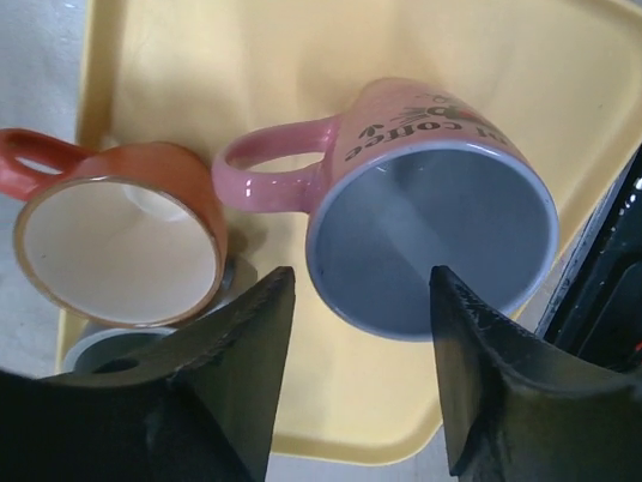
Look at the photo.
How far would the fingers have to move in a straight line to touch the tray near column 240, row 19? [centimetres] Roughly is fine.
11 cm
